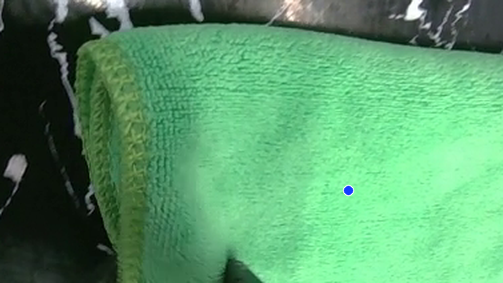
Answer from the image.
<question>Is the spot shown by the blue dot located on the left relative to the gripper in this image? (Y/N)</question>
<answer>N</answer>
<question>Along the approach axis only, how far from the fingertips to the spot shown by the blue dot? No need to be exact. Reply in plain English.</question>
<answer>About 2 centimeters, forward only.</answer>
